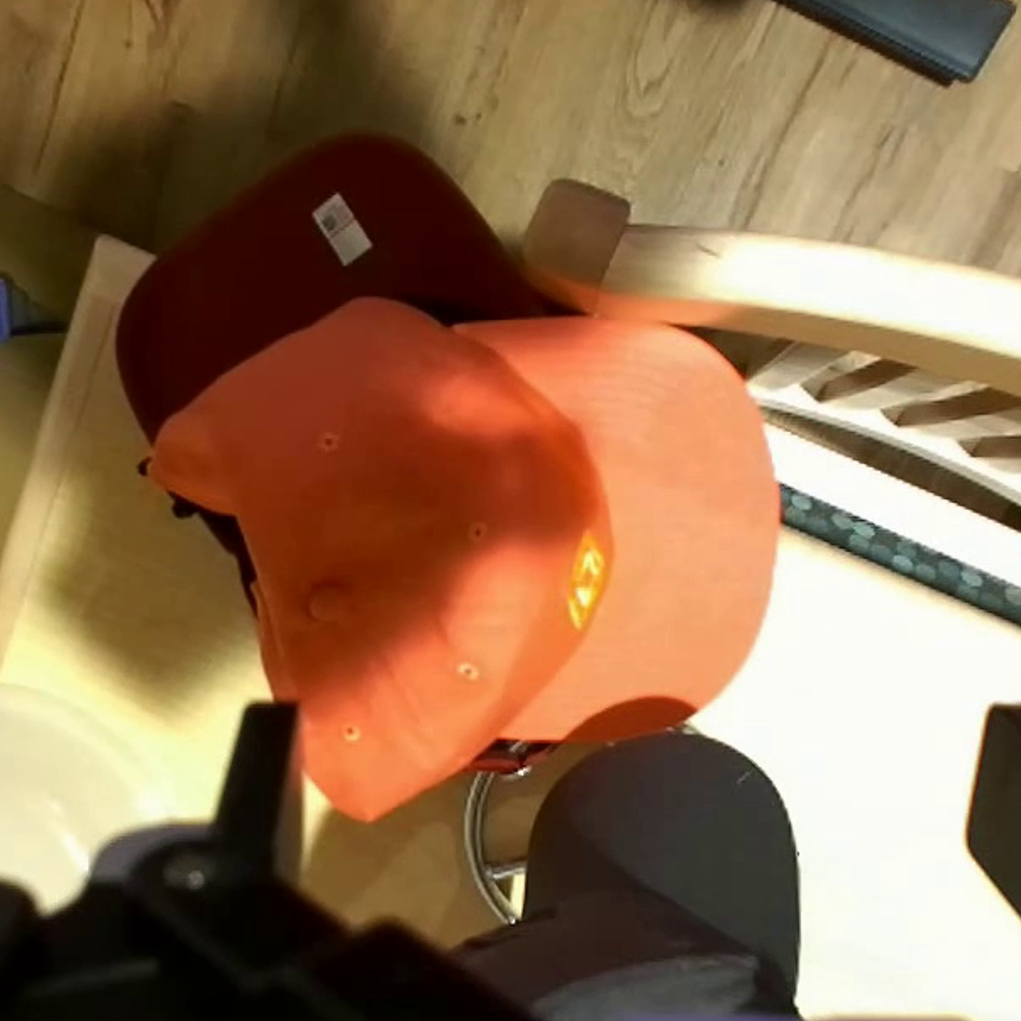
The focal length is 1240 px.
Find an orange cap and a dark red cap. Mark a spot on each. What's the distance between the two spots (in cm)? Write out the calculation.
Orange cap: pixel (419, 527), depth ~ 43.0 cm
Dark red cap: pixel (283, 275), depth ~ 53.4 cm
Offset across the image ~ 12.8 cm
Depth offset = 53.4 - 43.0 = 10.4 cm
Straight-line distance = sqrt(offset across the image**2 + depth offset**2) = sqrt(12.8**2 + 10.4**2) = 16.5 cm
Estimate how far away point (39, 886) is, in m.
0.583
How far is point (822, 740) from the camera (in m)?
0.552
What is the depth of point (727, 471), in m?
0.500
